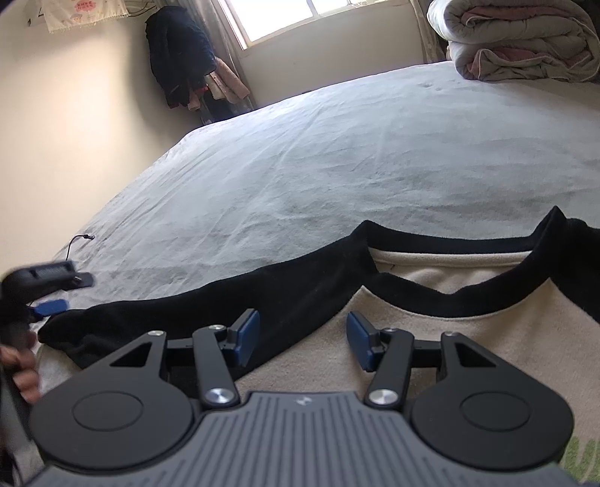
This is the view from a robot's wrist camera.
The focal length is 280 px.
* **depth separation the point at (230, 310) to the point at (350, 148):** 8.3in.
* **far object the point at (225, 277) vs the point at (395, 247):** The point at (225, 277).
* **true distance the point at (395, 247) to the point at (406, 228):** 1.3in.
